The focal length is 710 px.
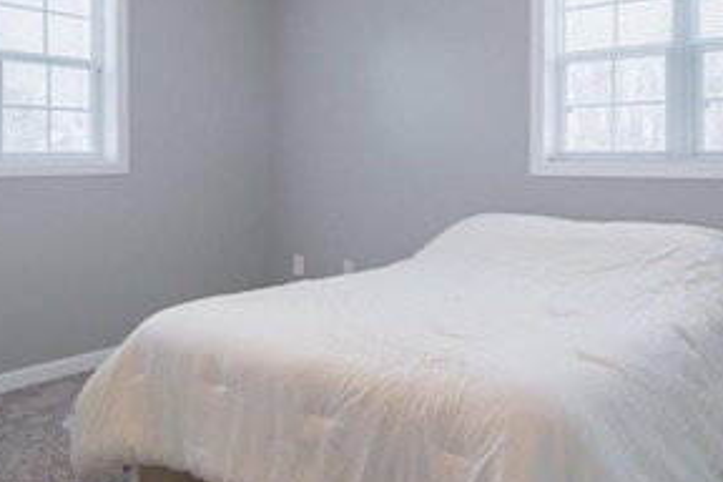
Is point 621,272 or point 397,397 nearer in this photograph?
point 397,397

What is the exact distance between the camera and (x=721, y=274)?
256 cm

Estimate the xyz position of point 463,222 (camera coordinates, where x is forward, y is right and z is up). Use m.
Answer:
(3.47, 0.49, 0.11)

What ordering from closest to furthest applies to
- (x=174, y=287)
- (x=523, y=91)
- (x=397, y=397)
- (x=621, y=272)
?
(x=397, y=397) → (x=621, y=272) → (x=523, y=91) → (x=174, y=287)

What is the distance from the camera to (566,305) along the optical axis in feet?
7.63

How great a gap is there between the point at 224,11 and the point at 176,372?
2.87m

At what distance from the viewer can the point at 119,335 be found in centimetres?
391

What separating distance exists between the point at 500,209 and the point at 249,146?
1714 millimetres

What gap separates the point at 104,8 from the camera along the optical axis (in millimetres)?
3683

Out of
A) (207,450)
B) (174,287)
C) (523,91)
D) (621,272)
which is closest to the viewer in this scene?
(207,450)

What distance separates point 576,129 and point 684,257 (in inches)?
39.0

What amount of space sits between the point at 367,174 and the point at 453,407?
108 inches

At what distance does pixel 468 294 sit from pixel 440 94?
164 cm

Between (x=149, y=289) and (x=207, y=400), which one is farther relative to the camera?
(x=149, y=289)

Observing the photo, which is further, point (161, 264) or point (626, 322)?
point (161, 264)

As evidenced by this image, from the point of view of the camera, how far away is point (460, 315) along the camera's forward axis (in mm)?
2190

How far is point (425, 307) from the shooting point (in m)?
2.30

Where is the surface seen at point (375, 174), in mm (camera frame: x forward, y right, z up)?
(4139, 80, 407)

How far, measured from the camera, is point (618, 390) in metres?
1.59

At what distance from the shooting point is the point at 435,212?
3.92 metres

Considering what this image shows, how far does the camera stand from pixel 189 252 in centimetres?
422

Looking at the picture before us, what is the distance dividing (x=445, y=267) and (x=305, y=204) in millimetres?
1646

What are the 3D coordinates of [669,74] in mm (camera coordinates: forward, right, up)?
(3141, 1389, 764)
